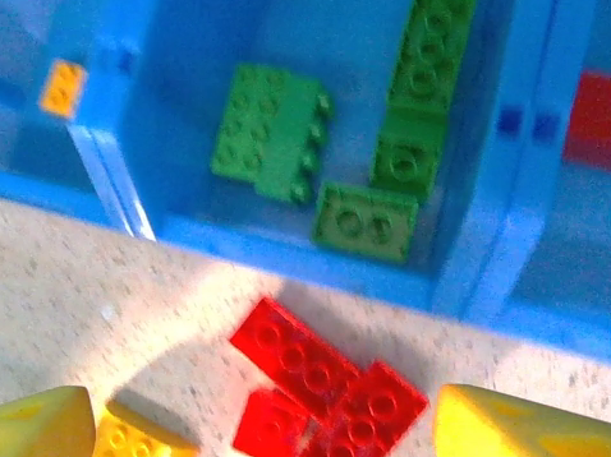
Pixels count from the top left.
To align with the gripper, the blue tray at (111,158) must be shifted in the image frame to the right.
toward the orange brick at (64,86), the camera-relative depth direction for the blue tray at (111,158): farther
In image terms, the vertical direction the orange brick at (64,86) must move to reach the blue tray at (111,158) is down.
Keeping the gripper fixed, to line up with it the orange brick at (64,86) would have to be pushed in this view to the right.
